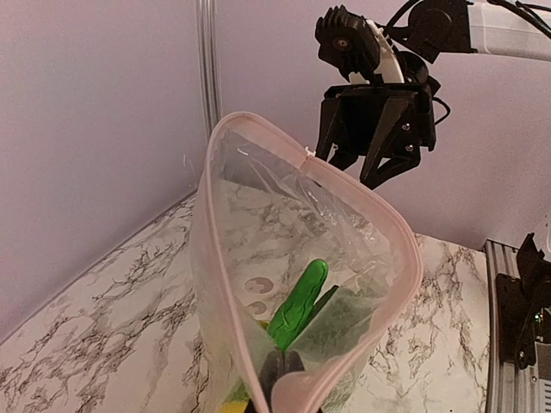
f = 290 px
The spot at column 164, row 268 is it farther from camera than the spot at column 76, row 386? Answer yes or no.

yes

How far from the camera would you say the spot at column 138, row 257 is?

52.3 cm

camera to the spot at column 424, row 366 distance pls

32.9 cm

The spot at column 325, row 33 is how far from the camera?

18.2 cm

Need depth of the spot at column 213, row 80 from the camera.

67.4 cm

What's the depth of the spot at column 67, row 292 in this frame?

43.3 cm

